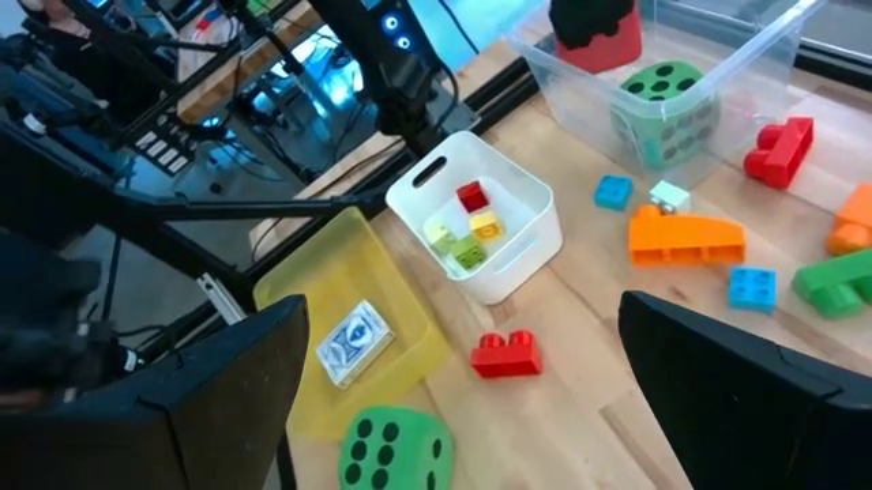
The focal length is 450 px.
[INFO] axial distance tip to the yellow block at (485,225): 41 centimeters
[INFO] the red block at (773,161) distance along gripper axis: 31 centimeters
[INFO] tool-frame planar fingertip move to the green die at (398,444): 4 centimeters to the left and 24 centimeters down
[INFO] lateral gap from the fingertips to the red block at (773,161): 31 centimeters to the right
[INFO] forward end effector travel left to the green die at (398,444): 20 centimeters
[INFO] lateral correction for the yellow block at (485,225): right
